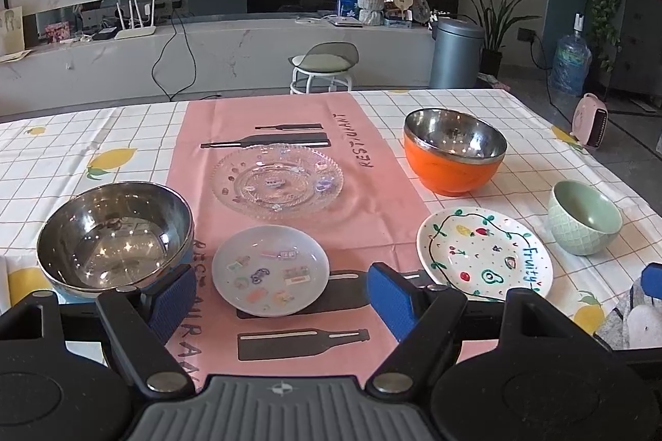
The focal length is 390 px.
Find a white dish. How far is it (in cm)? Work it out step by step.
Position in the image: (269, 270)
Endpoints: (211, 270), (329, 270)
Apparent size = 329 - 211 = 118 px
Real size ≈ 9.8 cm
Distance from the camera = focal length × real size / apparent size = 390 × 9.8 / 118 = 32.4 cm
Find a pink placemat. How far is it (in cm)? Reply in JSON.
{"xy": [377, 212], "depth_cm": 39.9}
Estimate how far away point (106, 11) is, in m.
1.725
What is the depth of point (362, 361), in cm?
25.4
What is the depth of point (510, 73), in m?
2.127
